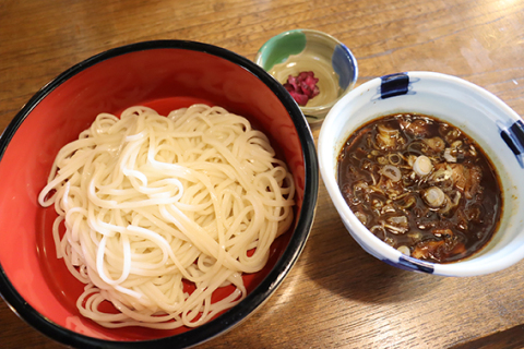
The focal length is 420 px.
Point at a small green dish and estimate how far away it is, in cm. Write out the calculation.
Pixel: (313, 60)
Endpoints: (269, 39), (350, 89)
Size in pixels = √((350 − 269)² + (89 − 39)²) = 95 px
Actual size ≈ 8.0 cm
Depth = focal length × actual size / size in pixels = 420 × 8.0 / 95 = 35.4 cm
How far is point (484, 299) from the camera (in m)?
0.277
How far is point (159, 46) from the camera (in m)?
0.304
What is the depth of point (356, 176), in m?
0.265
